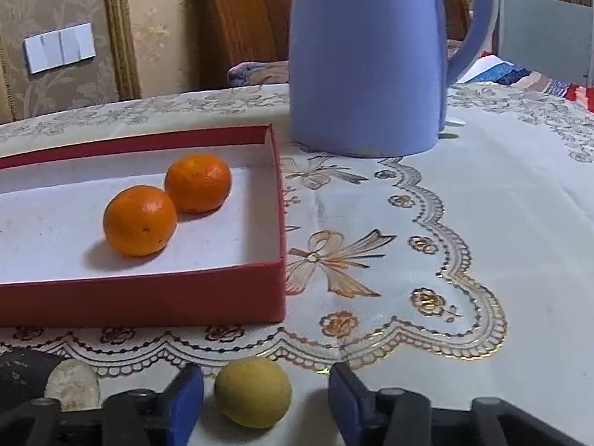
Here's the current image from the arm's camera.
width across the small yellow-green fruit at (251, 388)	27 mm
the red box at (44, 265) distance from the blue kettle at (369, 70)	293 mm
depth of the red box	257 mm
the small yellow-green fruit at (251, 388) vs the blue kettle closest	The small yellow-green fruit
